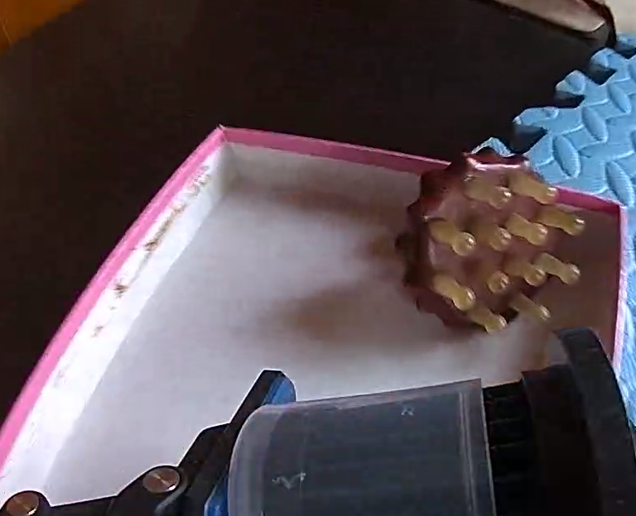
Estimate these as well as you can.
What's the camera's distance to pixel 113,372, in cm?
approx. 20 cm

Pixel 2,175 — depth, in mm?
approx. 374 mm

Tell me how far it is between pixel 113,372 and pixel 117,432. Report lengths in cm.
approx. 3 cm

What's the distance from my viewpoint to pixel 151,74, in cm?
approx. 42 cm

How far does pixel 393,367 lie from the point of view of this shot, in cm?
approx. 18 cm

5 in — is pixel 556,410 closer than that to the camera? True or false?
true

